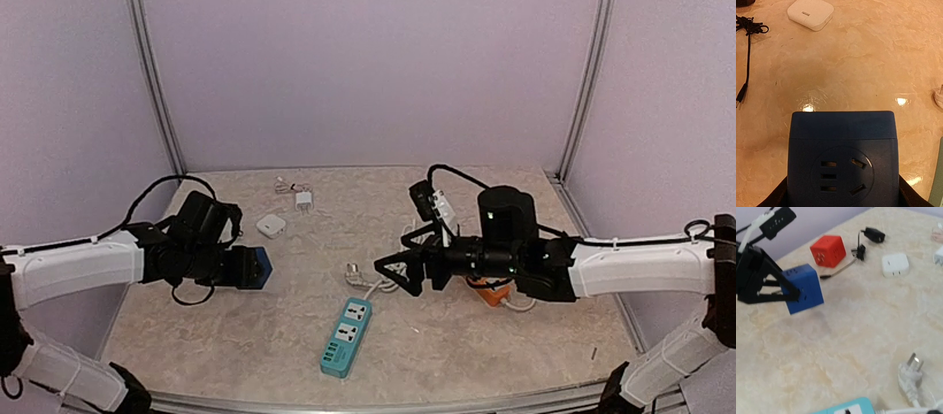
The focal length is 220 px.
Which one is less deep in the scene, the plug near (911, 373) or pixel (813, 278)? the plug near (911, 373)
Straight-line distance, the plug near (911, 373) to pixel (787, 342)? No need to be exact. 23 cm
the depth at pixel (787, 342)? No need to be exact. 40 cm
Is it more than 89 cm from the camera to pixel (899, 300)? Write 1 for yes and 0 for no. 0
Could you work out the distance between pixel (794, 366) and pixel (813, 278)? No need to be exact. 15 cm
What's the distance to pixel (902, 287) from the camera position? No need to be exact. 42 cm
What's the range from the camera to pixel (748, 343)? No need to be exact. 43 cm
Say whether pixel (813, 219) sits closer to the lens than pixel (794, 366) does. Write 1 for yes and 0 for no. 0
